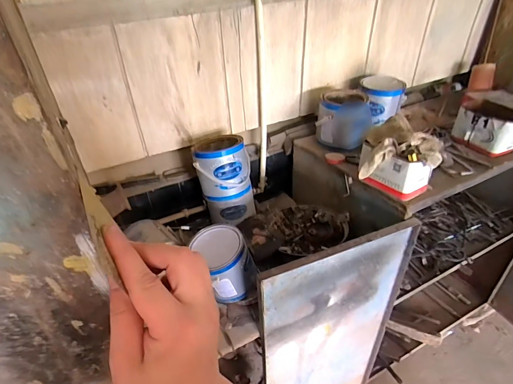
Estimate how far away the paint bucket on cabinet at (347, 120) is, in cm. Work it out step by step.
Edges: (345, 89), (345, 150)
Real size ≈ 20.9 cm
Apparent size = 150 - 89 = 61 px
Focal length ≈ 330 px
Depth = focal length × real size / apparent size = 330 × 20.9 / 61 = 113.1 cm
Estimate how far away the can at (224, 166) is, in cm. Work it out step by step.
Edges: (221, 135), (221, 197)
Real size ≈ 19.3 cm
Apparent size = 197 - 135 = 62 px
Depth = focal length × real size / apparent size = 330 × 19.3 / 62 = 102.7 cm
